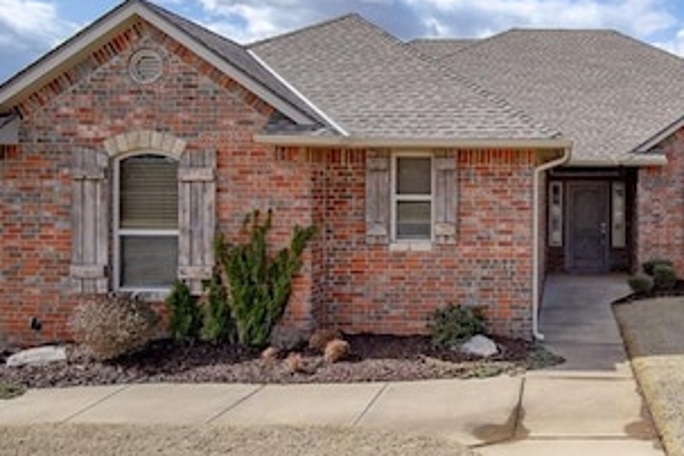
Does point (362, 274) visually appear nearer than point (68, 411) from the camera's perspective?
No

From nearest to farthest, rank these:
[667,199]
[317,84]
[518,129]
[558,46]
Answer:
[518,129] < [317,84] < [667,199] < [558,46]

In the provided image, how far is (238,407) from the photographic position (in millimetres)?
7405

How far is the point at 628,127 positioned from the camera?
14.9m

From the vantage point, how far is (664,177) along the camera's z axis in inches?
537

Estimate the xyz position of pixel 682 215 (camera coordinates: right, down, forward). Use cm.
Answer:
(711, -24, 1358)

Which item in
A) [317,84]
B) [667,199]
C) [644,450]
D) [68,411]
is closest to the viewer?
[644,450]

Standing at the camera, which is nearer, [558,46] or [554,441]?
[554,441]

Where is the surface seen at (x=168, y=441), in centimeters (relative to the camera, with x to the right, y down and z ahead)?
(-138, 177, 640)

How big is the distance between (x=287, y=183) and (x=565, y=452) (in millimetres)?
5128

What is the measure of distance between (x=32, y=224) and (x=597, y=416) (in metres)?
7.48

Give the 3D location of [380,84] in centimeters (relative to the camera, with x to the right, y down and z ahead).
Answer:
(62, -220, 1071)

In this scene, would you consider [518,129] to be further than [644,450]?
Yes

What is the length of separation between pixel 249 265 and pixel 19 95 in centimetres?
366

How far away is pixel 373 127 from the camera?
9418 mm

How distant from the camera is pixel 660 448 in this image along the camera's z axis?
215 inches

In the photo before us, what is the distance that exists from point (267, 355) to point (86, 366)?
6.82ft

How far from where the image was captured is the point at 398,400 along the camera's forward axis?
285 inches

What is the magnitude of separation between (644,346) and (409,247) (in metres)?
3.42

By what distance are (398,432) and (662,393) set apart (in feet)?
9.05

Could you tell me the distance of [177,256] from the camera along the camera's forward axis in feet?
32.1

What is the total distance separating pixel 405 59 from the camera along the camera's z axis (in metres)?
11.6

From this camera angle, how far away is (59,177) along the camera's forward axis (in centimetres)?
990
